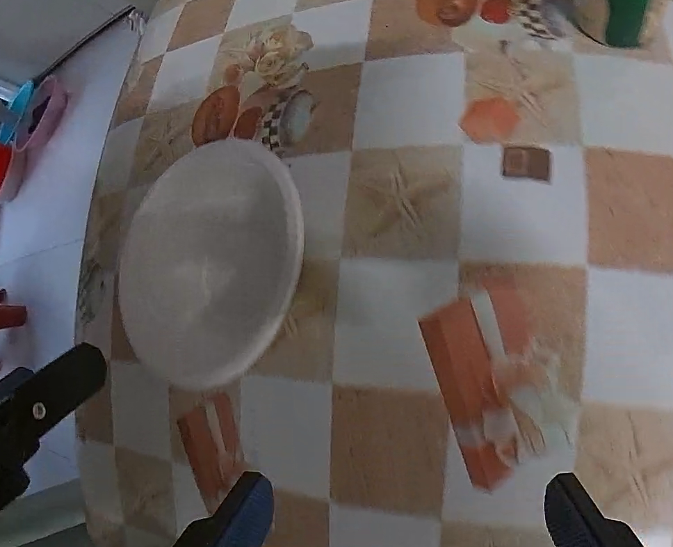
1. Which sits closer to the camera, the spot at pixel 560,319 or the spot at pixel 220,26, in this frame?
spot at pixel 560,319
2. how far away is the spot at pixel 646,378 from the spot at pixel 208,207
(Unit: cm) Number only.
25.3
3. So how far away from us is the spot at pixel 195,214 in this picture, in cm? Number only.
23.8
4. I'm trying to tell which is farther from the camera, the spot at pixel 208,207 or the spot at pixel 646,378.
spot at pixel 208,207
